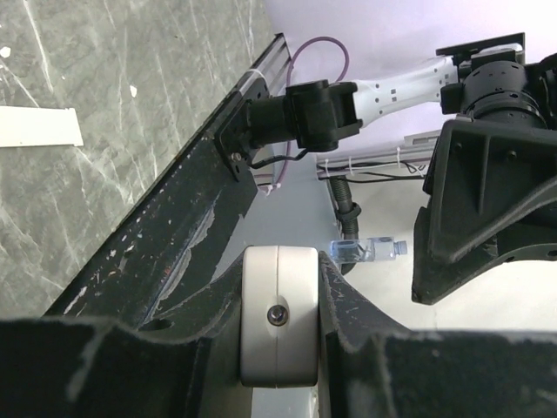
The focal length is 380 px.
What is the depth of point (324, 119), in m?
0.468
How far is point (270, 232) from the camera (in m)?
0.575
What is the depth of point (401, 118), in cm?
78.5
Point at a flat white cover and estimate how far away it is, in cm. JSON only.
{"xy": [33, 126], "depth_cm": 23.9}
